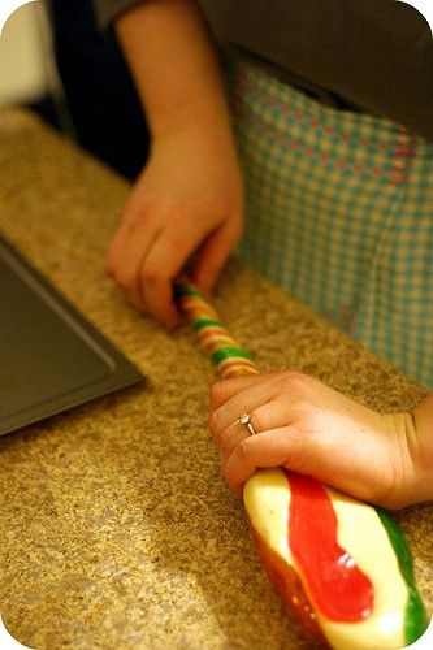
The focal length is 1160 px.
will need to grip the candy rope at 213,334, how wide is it 2.0 cm.
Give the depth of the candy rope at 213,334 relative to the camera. 78.9 cm.
